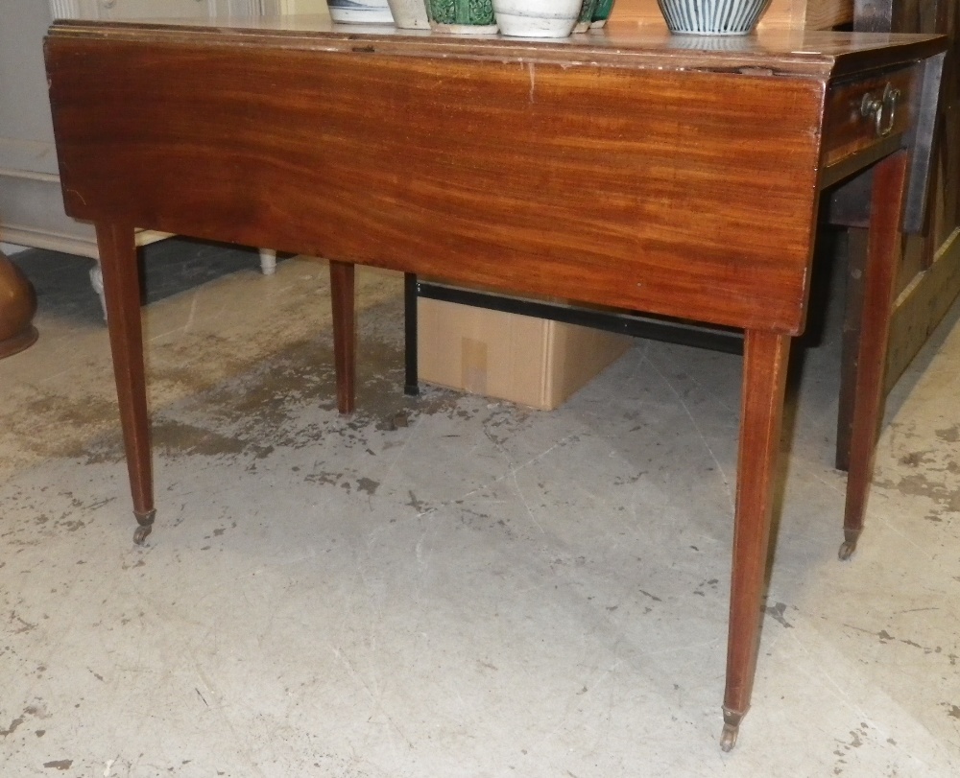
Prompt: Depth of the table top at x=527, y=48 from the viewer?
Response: Roughly 1.67 m.

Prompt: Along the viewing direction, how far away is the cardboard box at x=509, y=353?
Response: 2.81 m or so.

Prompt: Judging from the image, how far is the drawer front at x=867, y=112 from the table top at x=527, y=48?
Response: About 0.39 m apart.

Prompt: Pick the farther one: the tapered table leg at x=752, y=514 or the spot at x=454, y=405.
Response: The farther one is the spot at x=454, y=405.

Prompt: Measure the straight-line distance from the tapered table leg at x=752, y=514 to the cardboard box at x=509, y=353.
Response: Close to 1.14 m.

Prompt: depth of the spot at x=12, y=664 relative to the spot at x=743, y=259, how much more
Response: Close to 0.34 m.

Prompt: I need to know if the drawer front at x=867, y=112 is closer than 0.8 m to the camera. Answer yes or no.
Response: No

